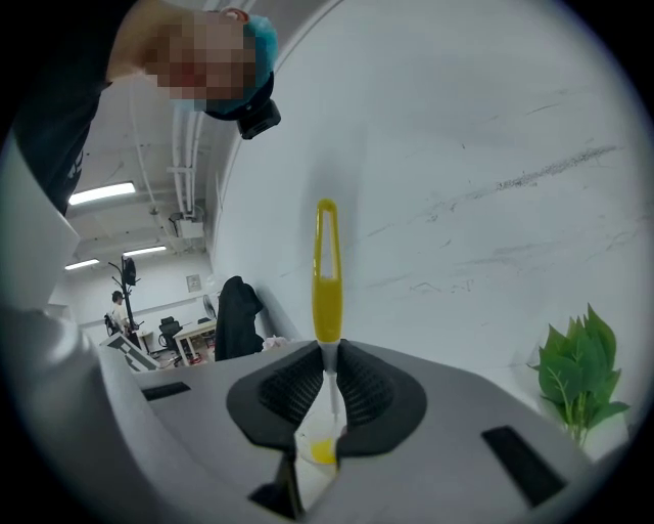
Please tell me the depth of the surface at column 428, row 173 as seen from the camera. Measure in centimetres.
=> 23.0 cm
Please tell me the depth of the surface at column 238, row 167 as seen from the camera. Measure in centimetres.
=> 101.9 cm
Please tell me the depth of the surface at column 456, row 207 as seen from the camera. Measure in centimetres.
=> 21.1 cm
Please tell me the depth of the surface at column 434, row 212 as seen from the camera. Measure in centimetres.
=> 23.9 cm
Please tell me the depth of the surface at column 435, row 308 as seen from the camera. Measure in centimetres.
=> 26.0 cm
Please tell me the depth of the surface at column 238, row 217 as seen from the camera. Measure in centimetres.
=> 112.8 cm
